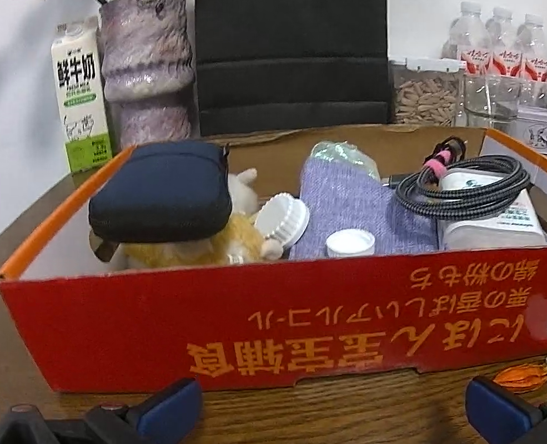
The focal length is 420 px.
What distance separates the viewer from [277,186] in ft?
1.27

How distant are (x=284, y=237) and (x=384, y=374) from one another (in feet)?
0.40

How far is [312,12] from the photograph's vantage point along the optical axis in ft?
1.67

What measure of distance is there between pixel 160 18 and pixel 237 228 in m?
0.42

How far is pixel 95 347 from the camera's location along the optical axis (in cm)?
17.3

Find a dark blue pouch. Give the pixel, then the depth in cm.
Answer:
[160,192], 20.1 cm

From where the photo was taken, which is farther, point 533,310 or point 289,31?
point 289,31

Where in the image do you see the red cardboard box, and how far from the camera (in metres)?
[316,317], 0.163 metres

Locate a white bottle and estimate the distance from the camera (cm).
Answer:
(493, 228), 21.8 cm

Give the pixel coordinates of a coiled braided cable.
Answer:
[466,187]

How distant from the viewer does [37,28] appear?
60.7 cm

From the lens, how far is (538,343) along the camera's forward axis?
174 millimetres

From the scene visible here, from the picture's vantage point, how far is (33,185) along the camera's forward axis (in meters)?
0.73

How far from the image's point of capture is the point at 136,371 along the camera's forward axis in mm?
180

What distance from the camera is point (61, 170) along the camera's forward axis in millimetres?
719

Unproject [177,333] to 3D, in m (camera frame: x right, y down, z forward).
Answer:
(-0.041, 0.046, 0.168)

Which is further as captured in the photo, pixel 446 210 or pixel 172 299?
pixel 446 210

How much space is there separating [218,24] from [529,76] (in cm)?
50.4

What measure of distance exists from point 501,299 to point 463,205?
79 mm

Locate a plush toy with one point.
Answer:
(237,239)

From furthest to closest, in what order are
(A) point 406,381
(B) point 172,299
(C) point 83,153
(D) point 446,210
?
(C) point 83,153
(D) point 446,210
(A) point 406,381
(B) point 172,299

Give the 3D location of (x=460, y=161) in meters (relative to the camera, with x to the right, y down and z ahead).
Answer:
(0.138, -0.049, 0.288)

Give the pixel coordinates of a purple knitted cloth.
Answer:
(346, 206)
